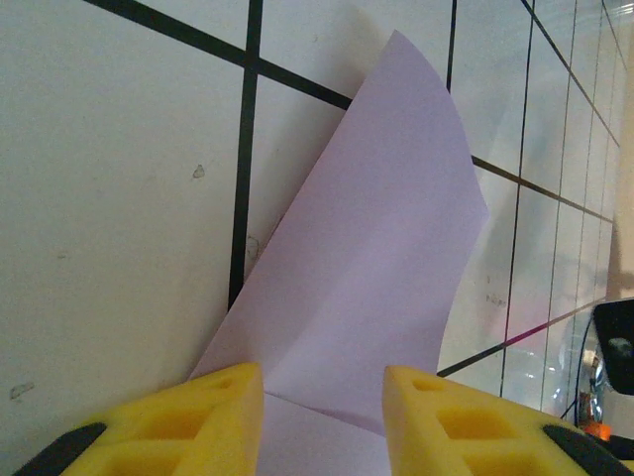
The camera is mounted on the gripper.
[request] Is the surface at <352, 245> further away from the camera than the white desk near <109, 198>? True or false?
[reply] True.
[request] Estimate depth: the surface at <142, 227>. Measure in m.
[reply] About 0.077 m.
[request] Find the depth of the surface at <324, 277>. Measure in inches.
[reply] About 4.5 in.
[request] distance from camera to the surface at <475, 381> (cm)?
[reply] About 20.8 cm.
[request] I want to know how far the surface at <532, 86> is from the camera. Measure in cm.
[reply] About 24.3 cm.
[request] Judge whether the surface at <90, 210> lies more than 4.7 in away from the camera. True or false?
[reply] False.
